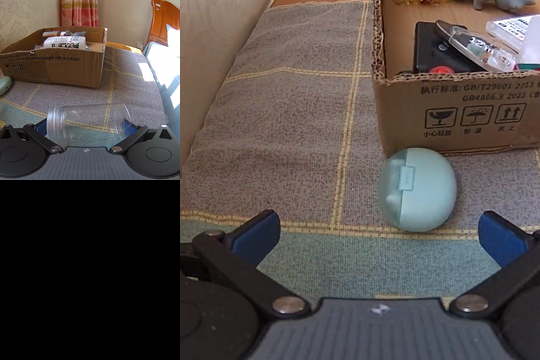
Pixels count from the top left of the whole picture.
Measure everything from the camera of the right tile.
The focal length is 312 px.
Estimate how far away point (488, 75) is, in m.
0.168
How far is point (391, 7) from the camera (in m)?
0.336
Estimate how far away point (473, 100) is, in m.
0.181
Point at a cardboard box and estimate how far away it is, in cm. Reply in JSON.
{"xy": [521, 106], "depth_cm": 18.6}
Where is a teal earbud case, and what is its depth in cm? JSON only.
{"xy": [417, 189], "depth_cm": 18.9}
